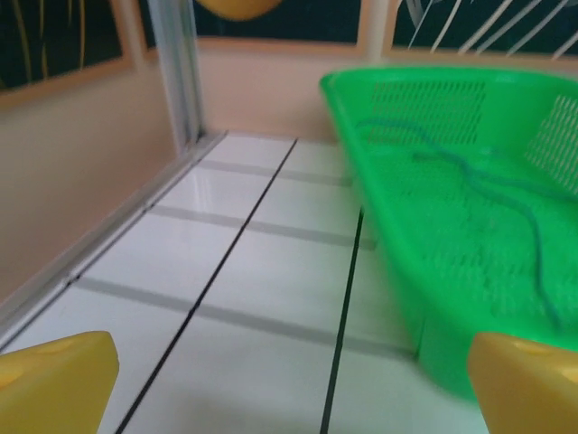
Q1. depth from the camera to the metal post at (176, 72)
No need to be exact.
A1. Approx. 0.48 meters.

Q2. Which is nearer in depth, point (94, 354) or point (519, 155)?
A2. Point (94, 354).

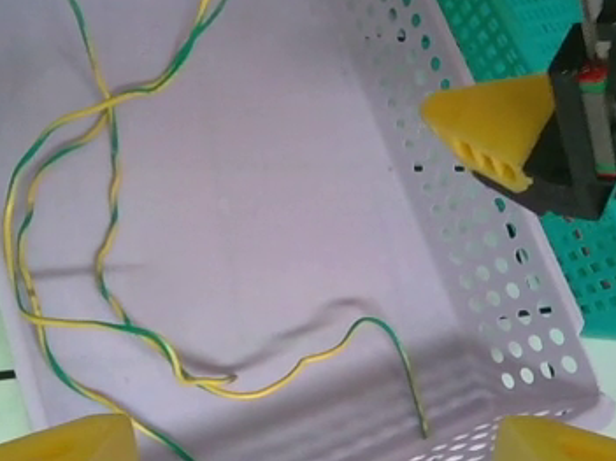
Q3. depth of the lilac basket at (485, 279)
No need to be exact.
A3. Approx. 0.39 meters.

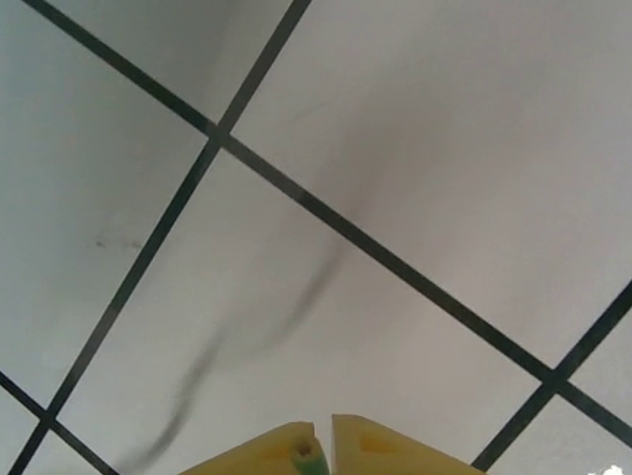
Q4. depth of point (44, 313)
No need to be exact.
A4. Approx. 0.17 meters.

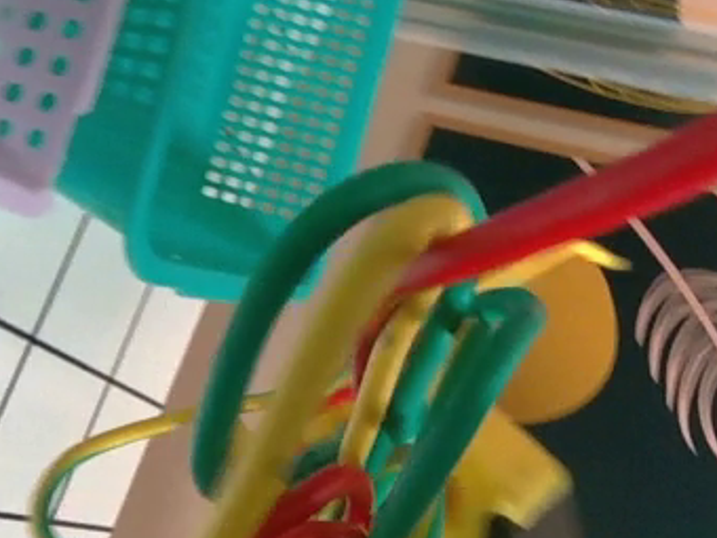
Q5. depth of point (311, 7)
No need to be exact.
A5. Approx. 0.58 meters.

